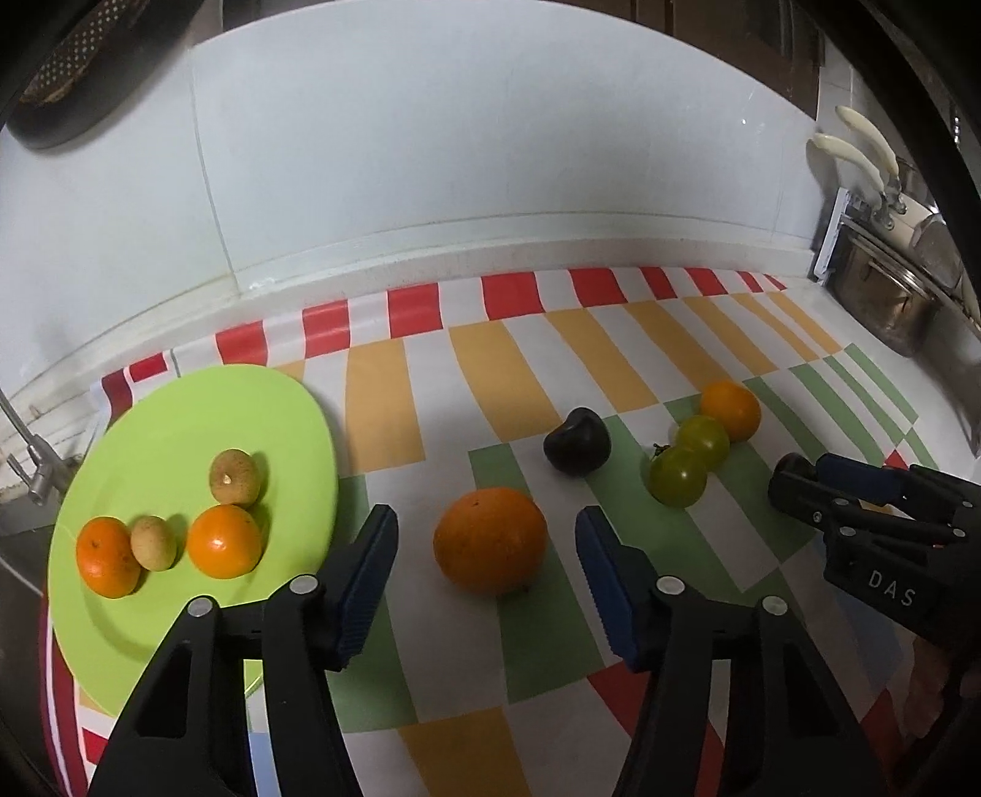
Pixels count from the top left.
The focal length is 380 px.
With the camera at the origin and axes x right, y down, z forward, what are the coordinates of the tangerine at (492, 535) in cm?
(0.2, 3.8, 11.7)

